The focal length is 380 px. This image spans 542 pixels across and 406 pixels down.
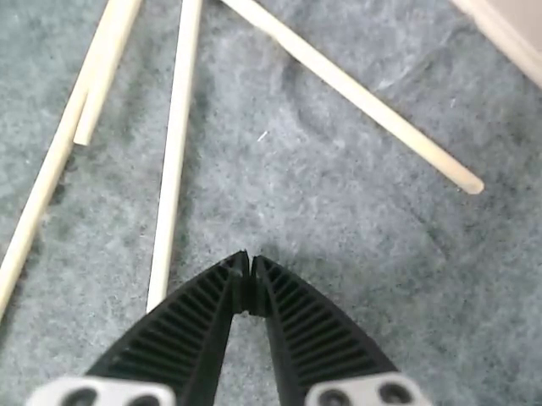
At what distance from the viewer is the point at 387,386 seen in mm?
75

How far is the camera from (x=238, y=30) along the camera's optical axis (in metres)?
0.126

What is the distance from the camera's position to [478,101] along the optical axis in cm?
12.9

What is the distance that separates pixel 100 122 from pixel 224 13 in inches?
2.15

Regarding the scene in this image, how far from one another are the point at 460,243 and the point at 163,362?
103 millimetres

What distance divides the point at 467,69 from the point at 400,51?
2.3cm

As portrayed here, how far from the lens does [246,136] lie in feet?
0.422

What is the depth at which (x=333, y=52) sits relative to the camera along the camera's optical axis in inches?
5.00

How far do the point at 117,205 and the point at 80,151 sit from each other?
0.071 feet

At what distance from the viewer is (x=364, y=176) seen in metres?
0.130

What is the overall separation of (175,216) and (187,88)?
43mm

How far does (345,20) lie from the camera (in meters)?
0.126

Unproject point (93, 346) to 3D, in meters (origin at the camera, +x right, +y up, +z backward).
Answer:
(-0.065, -0.050, -0.134)

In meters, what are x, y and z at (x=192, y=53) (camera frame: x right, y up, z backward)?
(-0.028, 0.049, -0.125)

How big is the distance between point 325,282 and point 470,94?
80 millimetres

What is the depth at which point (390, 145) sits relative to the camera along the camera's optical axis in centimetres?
12.9

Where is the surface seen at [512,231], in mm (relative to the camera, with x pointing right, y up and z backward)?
(81, -10, -133)

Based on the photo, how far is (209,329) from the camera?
0.094m
